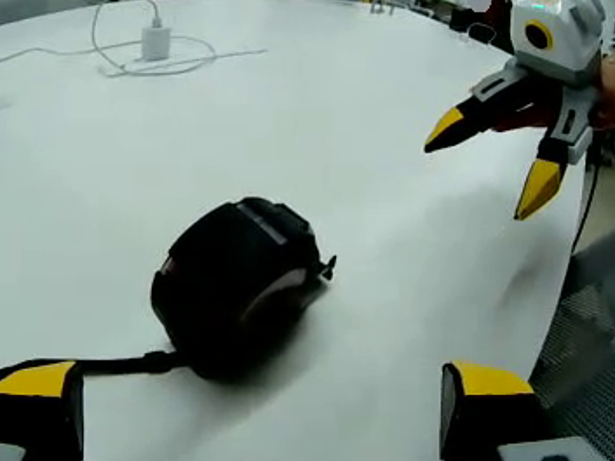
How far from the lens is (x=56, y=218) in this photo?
0.238 m

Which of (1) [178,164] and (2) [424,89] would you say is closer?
(1) [178,164]

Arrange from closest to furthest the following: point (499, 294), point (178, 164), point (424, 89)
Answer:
point (499, 294) < point (178, 164) < point (424, 89)

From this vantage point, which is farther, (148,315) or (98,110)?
(98,110)

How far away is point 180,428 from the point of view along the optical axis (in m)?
0.161

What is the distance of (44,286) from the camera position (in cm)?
19.6

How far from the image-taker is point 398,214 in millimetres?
329

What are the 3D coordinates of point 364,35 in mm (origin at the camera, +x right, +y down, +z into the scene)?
(167, -524, 894)

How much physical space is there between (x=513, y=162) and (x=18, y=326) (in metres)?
0.598

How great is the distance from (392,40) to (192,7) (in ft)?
1.862

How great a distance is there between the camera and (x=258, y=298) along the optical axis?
0.153m

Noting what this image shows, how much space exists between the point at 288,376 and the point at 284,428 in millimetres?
32

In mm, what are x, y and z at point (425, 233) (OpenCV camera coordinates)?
(105, 4, 316)

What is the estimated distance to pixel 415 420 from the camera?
193 mm

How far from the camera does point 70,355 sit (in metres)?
0.171

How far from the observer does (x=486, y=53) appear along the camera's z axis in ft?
4.186

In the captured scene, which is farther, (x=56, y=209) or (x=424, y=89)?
(x=424, y=89)

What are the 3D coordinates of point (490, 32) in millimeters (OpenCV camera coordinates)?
(931, -943, 1464)

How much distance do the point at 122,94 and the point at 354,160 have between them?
296mm

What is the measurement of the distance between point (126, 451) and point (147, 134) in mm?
299

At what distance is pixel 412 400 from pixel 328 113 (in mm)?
359

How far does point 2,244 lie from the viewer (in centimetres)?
20.6

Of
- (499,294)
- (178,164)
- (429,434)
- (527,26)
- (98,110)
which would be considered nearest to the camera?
(429,434)
